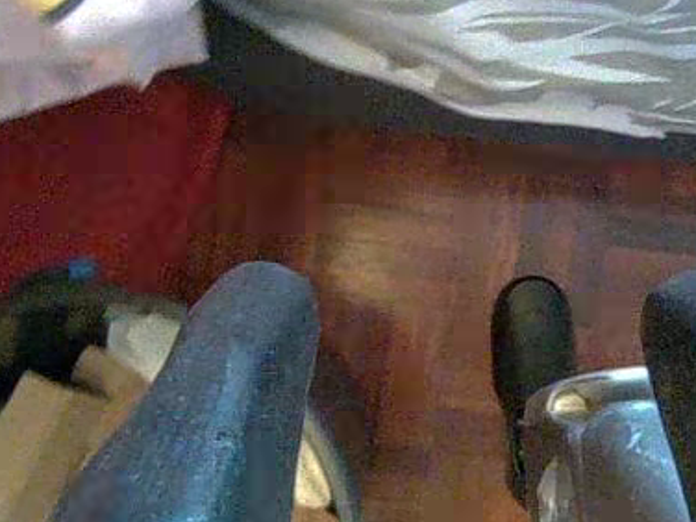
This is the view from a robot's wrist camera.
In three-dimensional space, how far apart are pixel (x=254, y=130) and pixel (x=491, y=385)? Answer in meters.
0.309
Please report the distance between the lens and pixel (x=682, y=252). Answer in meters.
0.621
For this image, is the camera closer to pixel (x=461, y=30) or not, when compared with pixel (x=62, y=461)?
yep
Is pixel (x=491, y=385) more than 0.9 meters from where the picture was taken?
nope
